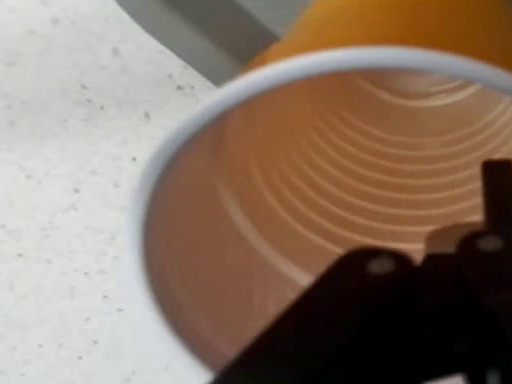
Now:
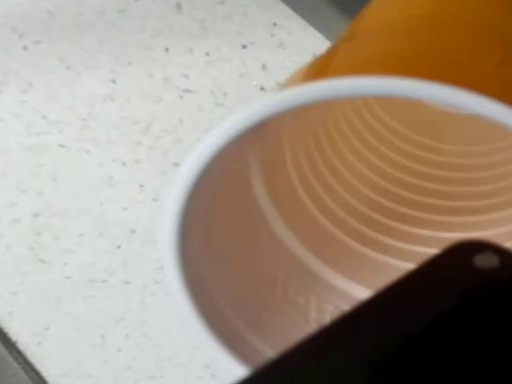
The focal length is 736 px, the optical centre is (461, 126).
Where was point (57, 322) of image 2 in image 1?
out of view
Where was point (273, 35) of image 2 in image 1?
hidden
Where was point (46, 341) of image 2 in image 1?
out of view
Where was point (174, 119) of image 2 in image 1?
hidden
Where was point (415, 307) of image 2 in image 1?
on the gripper
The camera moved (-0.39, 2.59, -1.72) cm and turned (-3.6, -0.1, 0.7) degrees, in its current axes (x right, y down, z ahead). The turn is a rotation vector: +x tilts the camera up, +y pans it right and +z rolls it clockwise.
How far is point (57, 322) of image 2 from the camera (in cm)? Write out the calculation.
Same point in image 1: out of view, so can't triangulate
Depth by eye: about 36.5 cm
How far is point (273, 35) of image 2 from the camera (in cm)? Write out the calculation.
Same point in image 1: hidden, so can't triangulate
Depth by eye: about 27.8 cm
